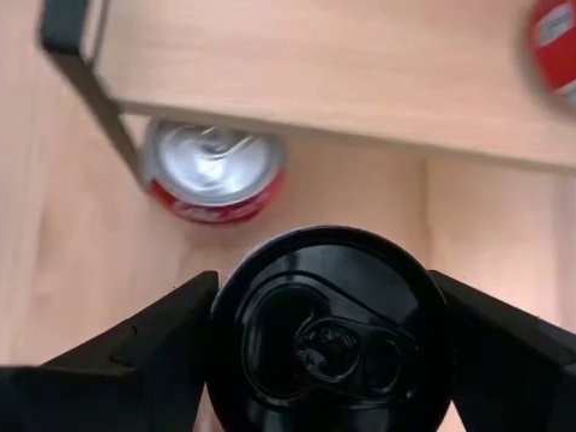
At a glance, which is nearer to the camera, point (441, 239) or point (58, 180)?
point (58, 180)

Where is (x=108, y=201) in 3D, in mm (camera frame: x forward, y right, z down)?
(264, -123, -10)

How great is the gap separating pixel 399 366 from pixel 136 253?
8.58 inches

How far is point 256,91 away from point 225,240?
150 millimetres

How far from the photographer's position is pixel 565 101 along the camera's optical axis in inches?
6.48

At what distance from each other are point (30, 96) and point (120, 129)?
6.64 inches

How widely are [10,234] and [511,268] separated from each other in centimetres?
36.5

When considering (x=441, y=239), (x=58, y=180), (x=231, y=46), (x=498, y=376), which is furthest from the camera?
(x=441, y=239)

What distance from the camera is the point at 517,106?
0.16 m

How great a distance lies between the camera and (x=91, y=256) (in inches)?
10.07

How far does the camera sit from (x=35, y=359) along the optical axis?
0.24 meters

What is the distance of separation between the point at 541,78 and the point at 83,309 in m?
0.28

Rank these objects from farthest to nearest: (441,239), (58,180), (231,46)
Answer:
1. (441,239)
2. (58,180)
3. (231,46)

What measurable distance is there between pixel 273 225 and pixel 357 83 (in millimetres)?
149

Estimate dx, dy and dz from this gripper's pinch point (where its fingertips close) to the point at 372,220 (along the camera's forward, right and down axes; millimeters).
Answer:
(185, 54, -16)

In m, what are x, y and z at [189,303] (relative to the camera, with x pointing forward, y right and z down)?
(0.083, -0.021, 0.019)

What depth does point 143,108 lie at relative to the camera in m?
0.14

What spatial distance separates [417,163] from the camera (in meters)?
0.31

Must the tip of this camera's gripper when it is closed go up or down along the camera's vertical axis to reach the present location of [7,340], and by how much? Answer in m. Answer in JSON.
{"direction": "down", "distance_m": 0.059}

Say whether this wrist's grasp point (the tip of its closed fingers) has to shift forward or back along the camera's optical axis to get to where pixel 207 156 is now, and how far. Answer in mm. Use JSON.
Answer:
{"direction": "forward", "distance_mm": 48}

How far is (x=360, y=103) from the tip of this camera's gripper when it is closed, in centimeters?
7.4

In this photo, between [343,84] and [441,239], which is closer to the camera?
[343,84]

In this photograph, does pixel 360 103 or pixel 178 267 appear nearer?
pixel 360 103

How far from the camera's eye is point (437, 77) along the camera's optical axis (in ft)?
0.51

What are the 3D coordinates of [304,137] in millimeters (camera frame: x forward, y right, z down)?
(148, 6, -30)

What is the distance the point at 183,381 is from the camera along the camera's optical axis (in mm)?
77

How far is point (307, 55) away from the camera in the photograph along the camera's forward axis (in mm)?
147
